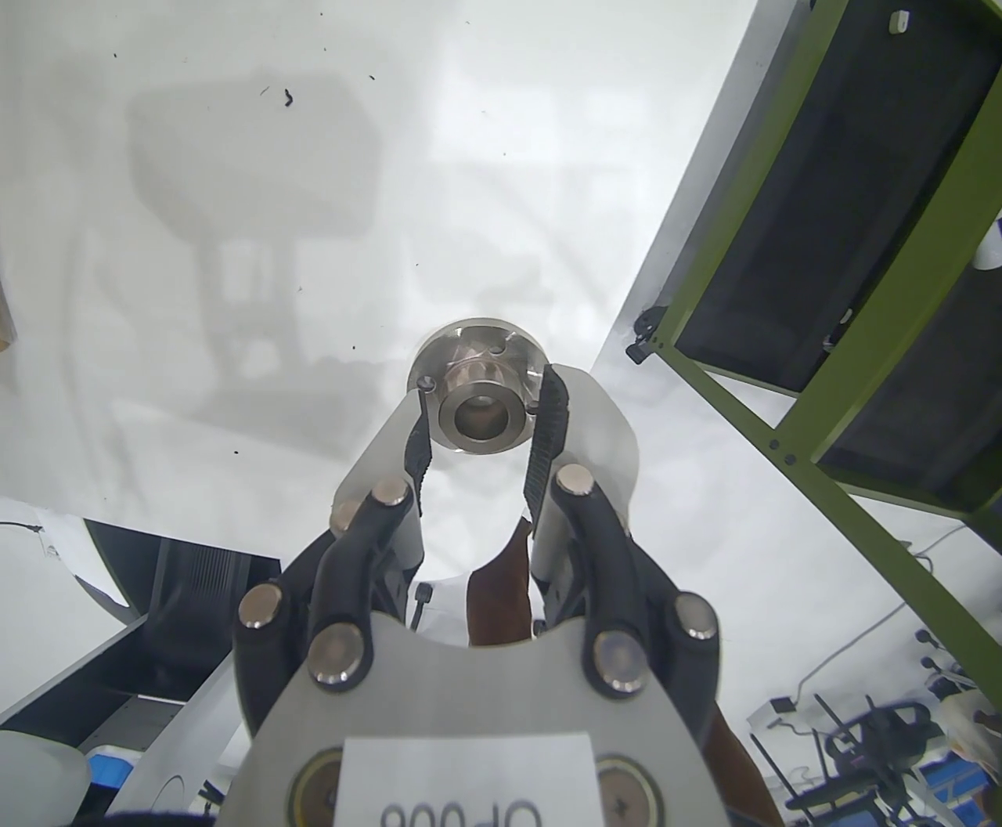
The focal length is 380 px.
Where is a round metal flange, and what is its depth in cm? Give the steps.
Location: (478, 374)
Edges: (460, 450), (488, 318)
Apparent size = √((488 − 460)² + (450 − 318)²) = 135 px
Real size ≈ 4.8 cm
Distance from the camera = focal length × real size ÷ apparent size = 380 × 4.8 ÷ 135 = 13.5 cm
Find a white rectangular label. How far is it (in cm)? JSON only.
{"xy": [520, 779], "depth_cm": 4.4}
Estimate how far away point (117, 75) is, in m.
0.09
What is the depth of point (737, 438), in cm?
94.2
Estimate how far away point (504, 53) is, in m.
0.10
